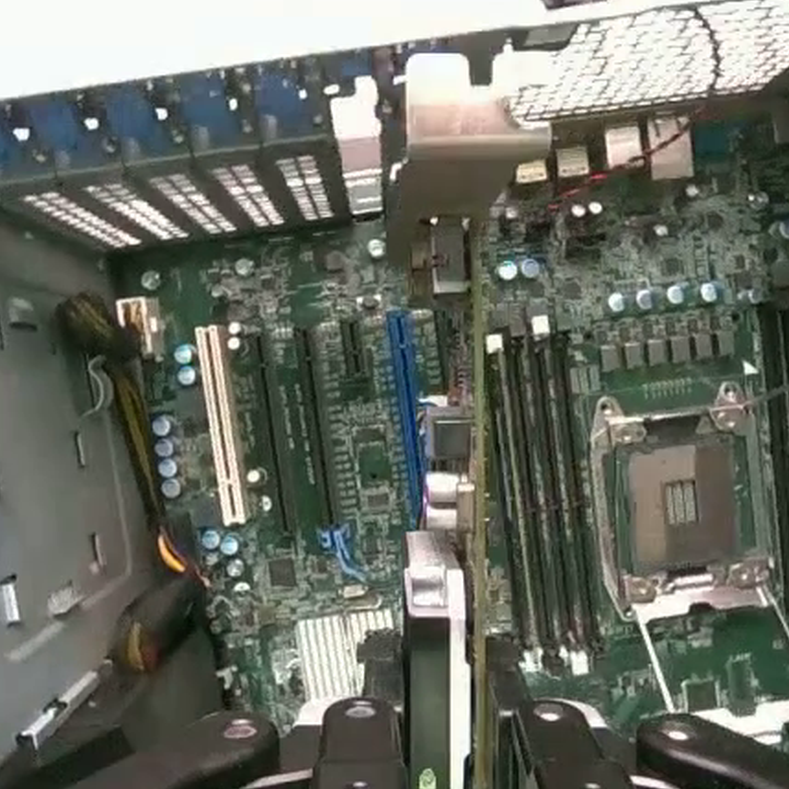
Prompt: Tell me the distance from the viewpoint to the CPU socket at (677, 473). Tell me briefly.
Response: About 33 centimetres.

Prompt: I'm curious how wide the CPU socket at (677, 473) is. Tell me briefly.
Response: 8 centimetres, roughly.

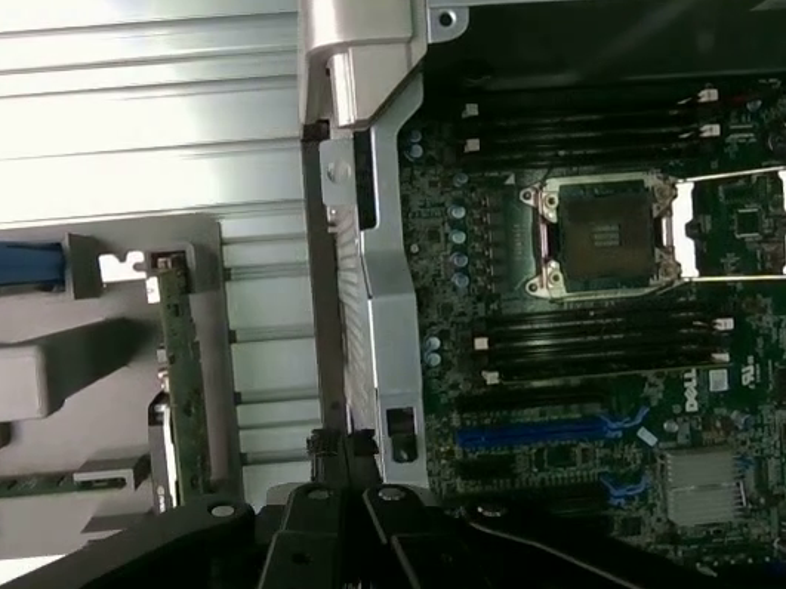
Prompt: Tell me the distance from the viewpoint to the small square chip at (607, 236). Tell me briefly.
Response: About 36 centimetres.

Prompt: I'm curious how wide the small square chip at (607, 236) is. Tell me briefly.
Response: 6 centimetres, roughly.

